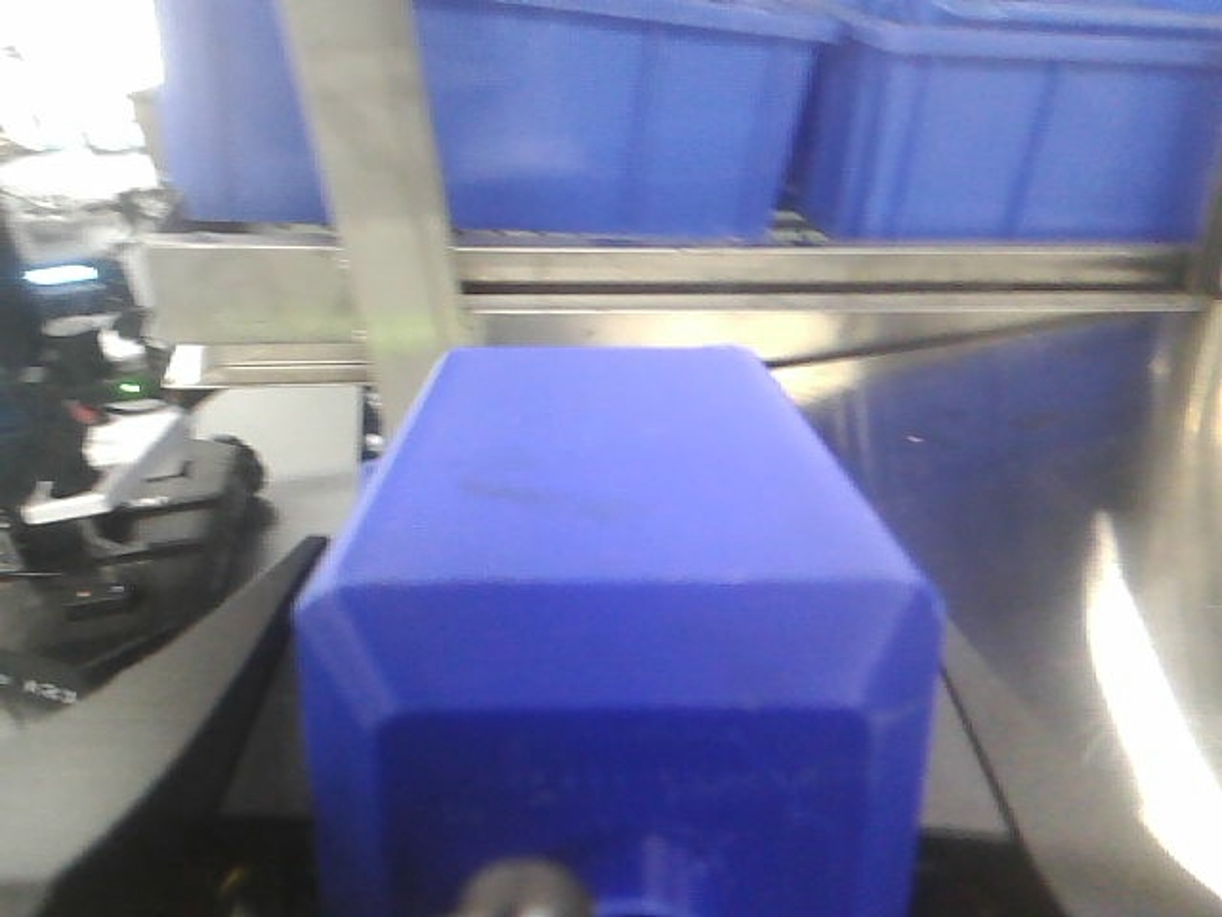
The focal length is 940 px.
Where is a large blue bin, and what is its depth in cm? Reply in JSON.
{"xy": [617, 639], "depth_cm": 6.7}
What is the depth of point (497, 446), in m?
0.093
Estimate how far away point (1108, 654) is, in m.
0.413
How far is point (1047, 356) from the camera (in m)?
0.654
